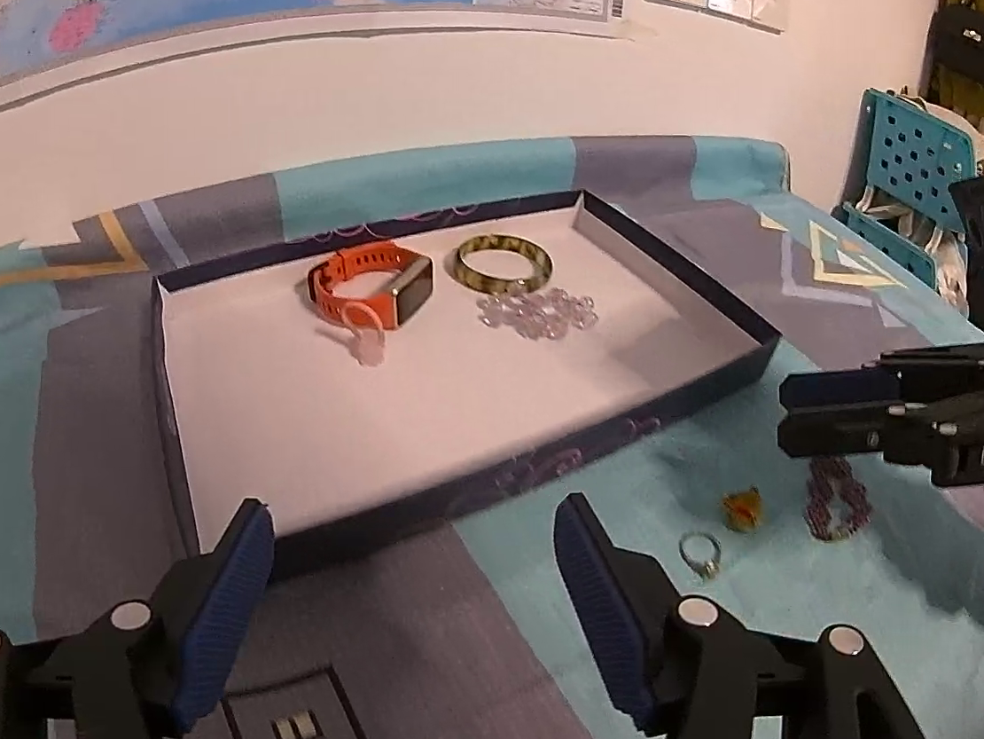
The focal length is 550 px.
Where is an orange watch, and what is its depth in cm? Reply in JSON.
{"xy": [396, 303], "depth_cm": 27.5}
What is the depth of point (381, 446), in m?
0.229
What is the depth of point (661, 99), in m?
0.449
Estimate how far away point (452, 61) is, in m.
0.359
